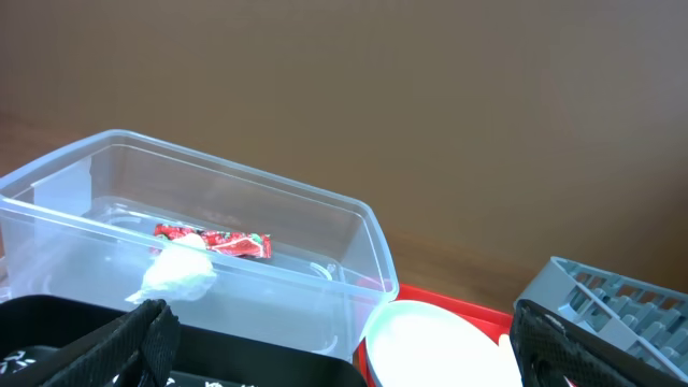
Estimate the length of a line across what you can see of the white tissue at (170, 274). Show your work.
Physical span ≈ 4.3 cm
Edge pixels: (155, 261), (198, 298)
Span in the image = √((198 − 155)² + (298 − 261)²) = 57 px
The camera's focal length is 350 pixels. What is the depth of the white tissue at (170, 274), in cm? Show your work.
Distance from the camera = focal length × physical span / span in the image = 350 × 4.3 / 57 = 26.4 cm
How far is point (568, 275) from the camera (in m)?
0.495
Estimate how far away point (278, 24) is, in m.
0.520
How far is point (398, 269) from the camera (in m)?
0.547
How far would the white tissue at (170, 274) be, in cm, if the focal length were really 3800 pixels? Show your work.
Distance from the camera = focal length × physical span / span in the image = 3800 × 4.3 / 57 = 286.7 cm
